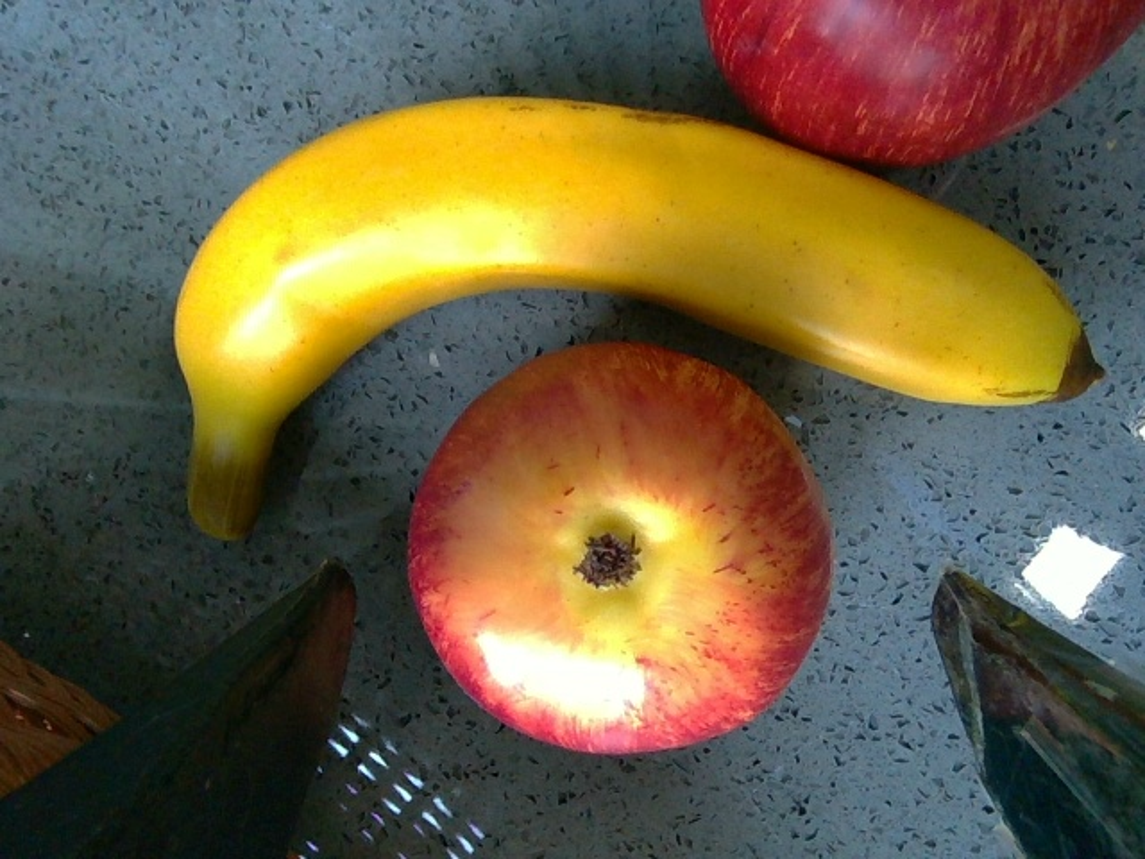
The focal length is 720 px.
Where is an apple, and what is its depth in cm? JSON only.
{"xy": [621, 527], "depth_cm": 10.0}
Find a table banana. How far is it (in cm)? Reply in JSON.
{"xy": [419, 206], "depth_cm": 13.3}
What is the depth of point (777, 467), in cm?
10.5
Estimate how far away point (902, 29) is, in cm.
10.1
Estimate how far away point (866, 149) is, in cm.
12.4
